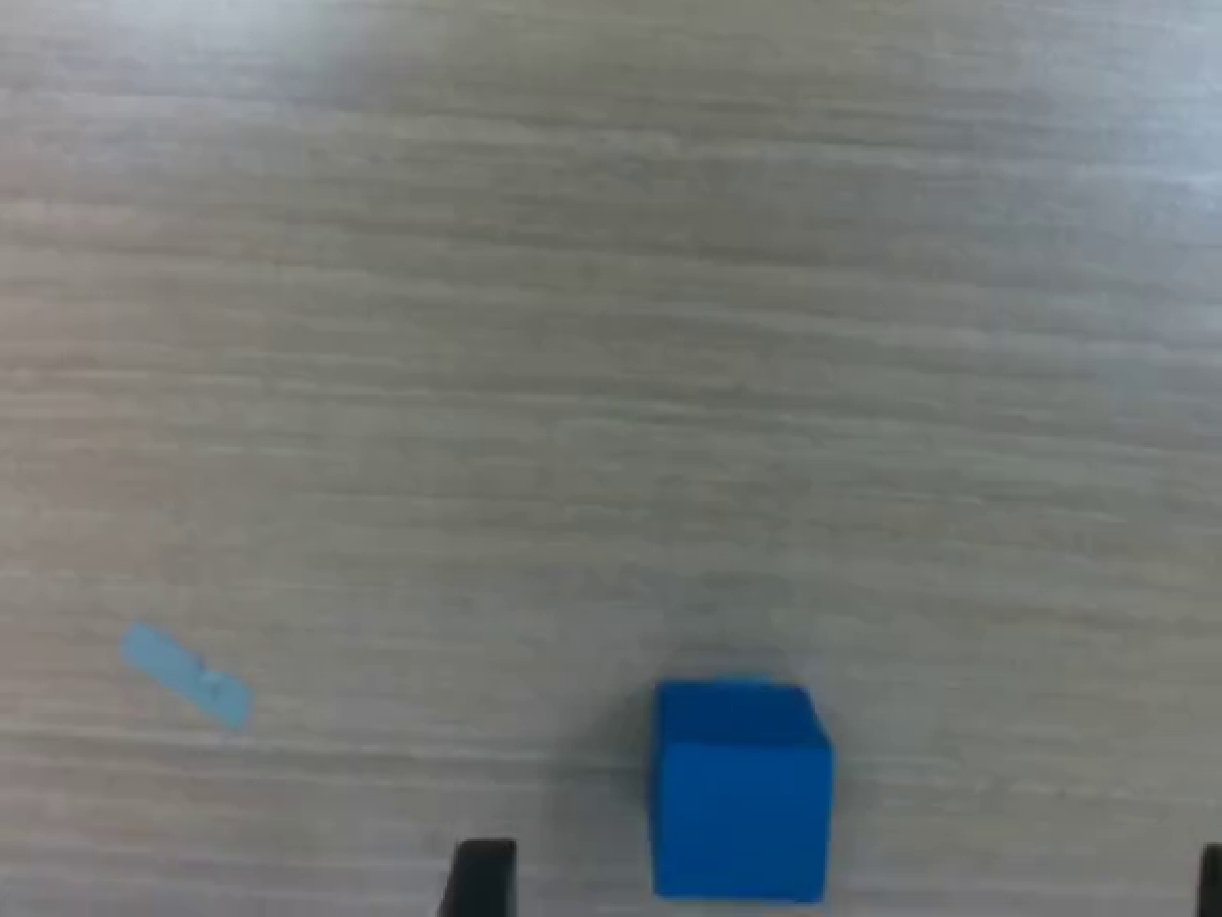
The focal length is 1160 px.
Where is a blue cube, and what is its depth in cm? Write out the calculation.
Position in the image: (745, 759)
Edges: (654, 788), (831, 792)
Apparent size = sqrt((831 - 654)**2 + (792 - 788)**2) = 177 px
Real size ~ 2.6 cm
Distance = focal length * real size / apparent size = 1160 * 2.6 / 177 = 17.0 cm
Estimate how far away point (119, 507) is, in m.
0.189
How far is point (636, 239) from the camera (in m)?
0.182
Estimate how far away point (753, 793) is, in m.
0.173
